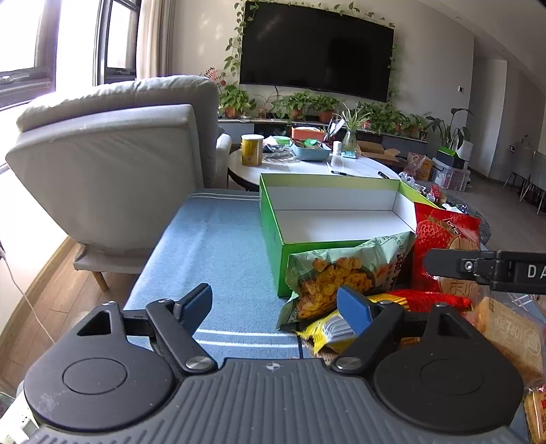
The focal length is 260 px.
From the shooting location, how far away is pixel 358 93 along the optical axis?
7.662 ft

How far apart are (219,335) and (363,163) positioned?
3.736ft

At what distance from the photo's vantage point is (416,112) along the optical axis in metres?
2.483

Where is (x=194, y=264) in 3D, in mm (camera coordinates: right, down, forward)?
(-96, 44, 303)

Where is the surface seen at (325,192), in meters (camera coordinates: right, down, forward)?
(0.092, -0.064, 0.439)

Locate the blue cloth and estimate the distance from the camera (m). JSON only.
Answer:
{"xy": [218, 246], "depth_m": 0.341}

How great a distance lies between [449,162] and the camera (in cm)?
222.1

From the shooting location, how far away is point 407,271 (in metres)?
0.280

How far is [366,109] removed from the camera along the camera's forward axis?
2.373 meters

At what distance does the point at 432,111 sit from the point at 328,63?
1.476 m

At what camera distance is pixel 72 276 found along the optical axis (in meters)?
0.901

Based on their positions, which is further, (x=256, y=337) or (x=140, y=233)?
(x=140, y=233)

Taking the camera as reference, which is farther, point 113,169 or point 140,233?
point 140,233

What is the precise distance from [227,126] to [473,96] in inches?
143.95

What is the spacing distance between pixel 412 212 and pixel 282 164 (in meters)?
0.686

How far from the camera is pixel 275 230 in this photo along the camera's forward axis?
269mm

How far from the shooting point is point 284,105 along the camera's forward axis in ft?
7.512

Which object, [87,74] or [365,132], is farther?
[365,132]
